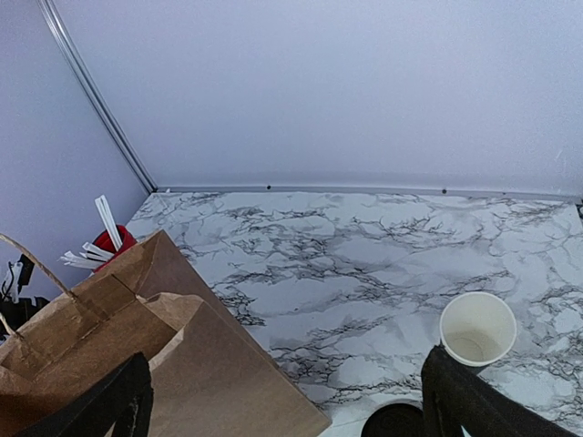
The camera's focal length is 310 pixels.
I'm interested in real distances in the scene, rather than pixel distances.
| direct distance pixel column 170, row 356–pixel column 494, row 198 | 610 millimetres |
| more distant: pixel column 434, row 320 or pixel column 170, row 356 | Pixel column 434, row 320 |
| estimated depth of pixel column 199, row 376 | 165 millimetres |
| further back: pixel column 457, row 279 or pixel column 189, row 80 | Pixel column 189, row 80 |
